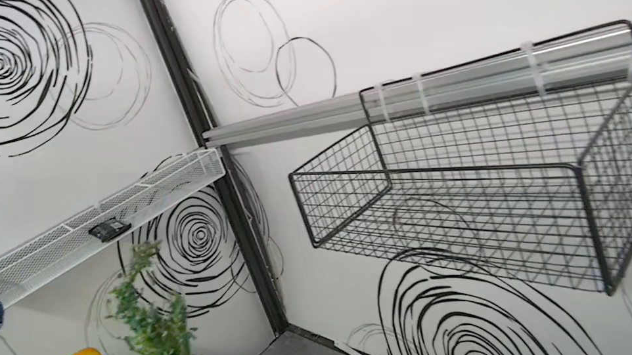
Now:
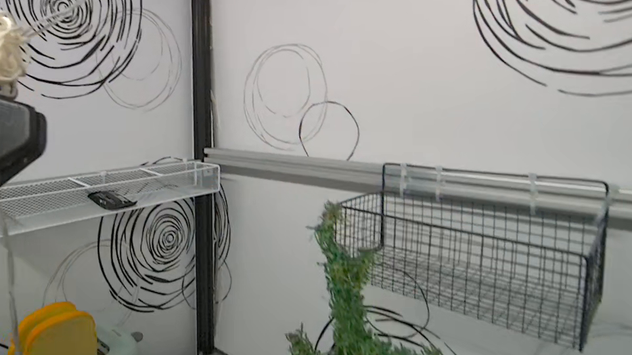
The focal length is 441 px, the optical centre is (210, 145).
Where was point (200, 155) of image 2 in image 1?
[202, 142]
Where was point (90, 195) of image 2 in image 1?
[90, 231]
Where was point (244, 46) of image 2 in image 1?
[199, 13]
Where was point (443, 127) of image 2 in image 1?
[414, 20]
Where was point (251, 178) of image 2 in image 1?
[258, 146]
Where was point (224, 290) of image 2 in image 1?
[278, 265]
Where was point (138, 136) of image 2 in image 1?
[127, 151]
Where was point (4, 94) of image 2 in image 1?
moved
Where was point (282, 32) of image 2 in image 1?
out of view
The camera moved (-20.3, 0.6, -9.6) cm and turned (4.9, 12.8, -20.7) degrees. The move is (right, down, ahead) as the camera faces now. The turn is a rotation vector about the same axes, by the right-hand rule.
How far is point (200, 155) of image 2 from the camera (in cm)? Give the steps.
Match in image 1: (202, 142)
Lens distortion: small
Corrected for the turn = (202, 142) rotated by (-4.9, -12.8, 20.7) degrees = (98, 159)
Shift in x = 98 - 200 = -102 px
Pixels from centre = 98 - 210 = -112 px
Depth = (focal length * move right - pixels from centre * move ahead) / shift = (441 * (-20.3) - (-112) * (-9.6)) / (-102) = (-8952.3 - 1075.2) / (-102) = -10027.5 / (-102) = 98.3 cm
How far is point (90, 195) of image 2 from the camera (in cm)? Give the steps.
Match in image 1: (90, 231)
Lens distortion: small
Corrected for the turn = (90, 231) rotated by (-4.9, -12.8, 20.7) degrees = (-60, 208)
Shift in x = -60 - 90 = -150 px
Pixels from centre = -60 - 210 = -270 px
Depth = (focal length * move right - pixels from centre * move ahead) / shift = (441 * (-20.3) - (-270) * (-9.6)) / (-150) = (-8952.3 - 2592) / (-150) = -11544.3 / (-150) = 77.0 cm
